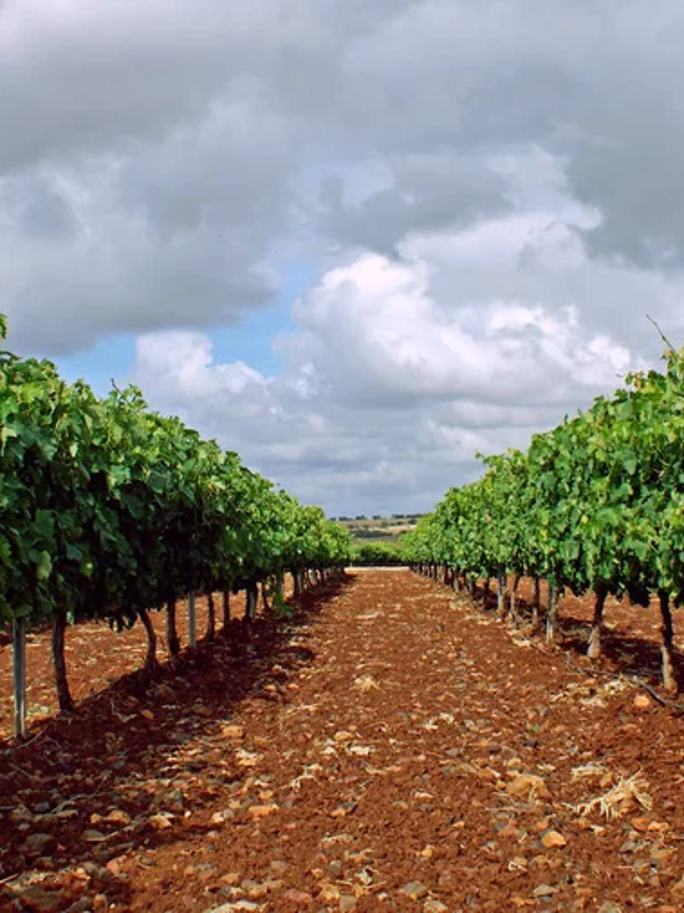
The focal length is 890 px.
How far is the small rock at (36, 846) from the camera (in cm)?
665.2
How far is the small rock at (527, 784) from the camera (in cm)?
782.0
